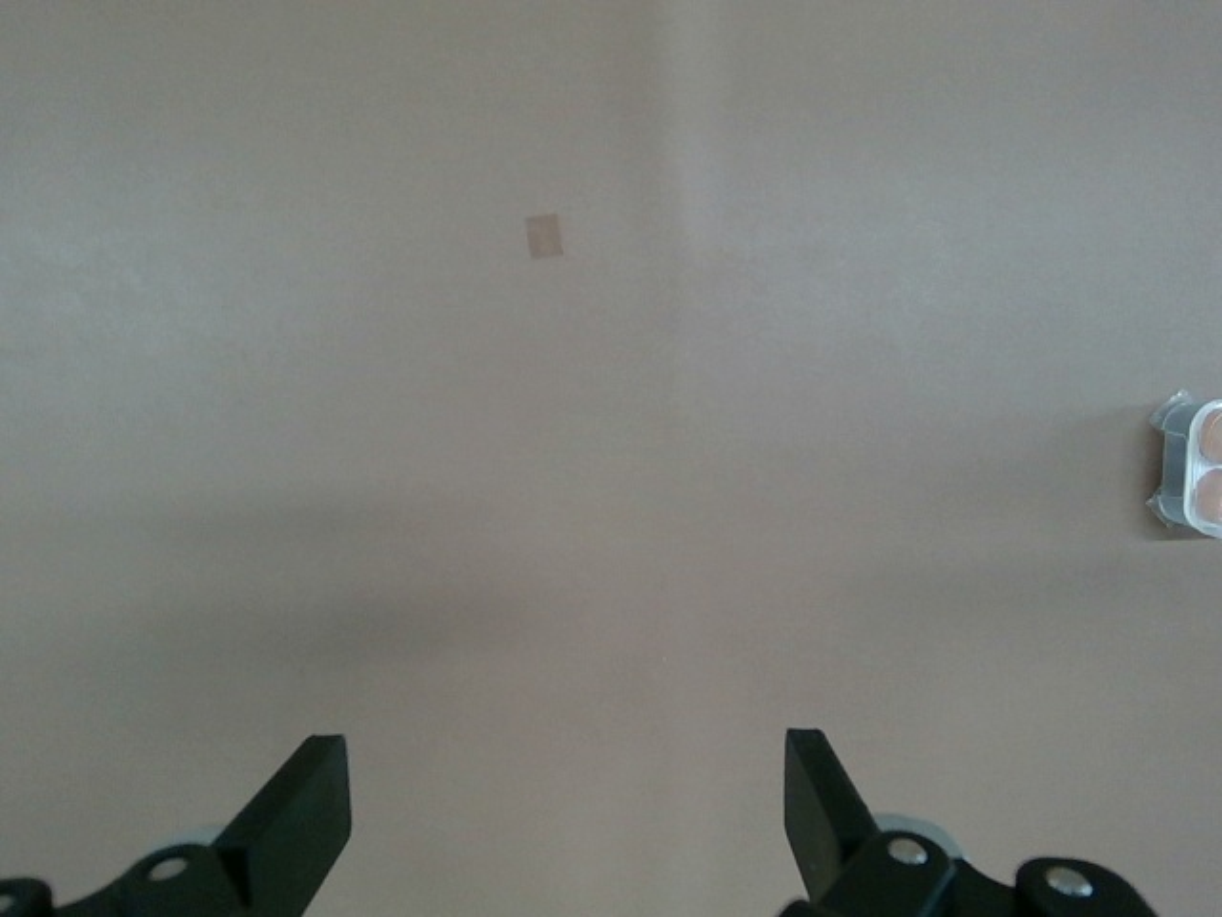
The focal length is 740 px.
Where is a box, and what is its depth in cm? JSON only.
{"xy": [1194, 465], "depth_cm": 55.2}
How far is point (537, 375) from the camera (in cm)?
54.1
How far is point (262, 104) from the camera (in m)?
0.507
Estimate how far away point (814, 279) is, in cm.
54.0
